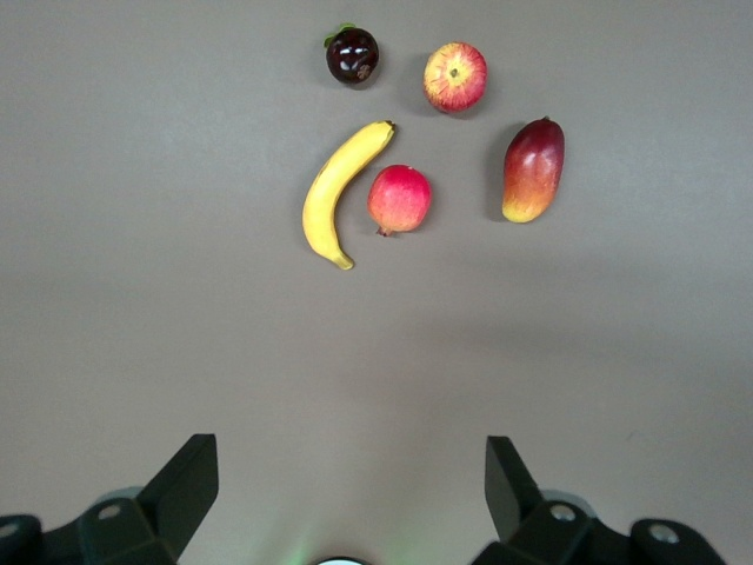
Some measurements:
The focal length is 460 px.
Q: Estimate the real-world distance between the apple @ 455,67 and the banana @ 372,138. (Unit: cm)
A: Around 12.1cm.
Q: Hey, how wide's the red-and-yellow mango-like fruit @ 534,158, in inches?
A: Around 2.5in.
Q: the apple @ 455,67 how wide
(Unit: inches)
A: Around 2.7in.
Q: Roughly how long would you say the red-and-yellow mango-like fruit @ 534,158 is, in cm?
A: Around 11.7cm.
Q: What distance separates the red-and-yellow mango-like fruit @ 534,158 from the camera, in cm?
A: Around 51.6cm.
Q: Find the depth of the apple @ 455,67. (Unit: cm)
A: Around 48.8cm.
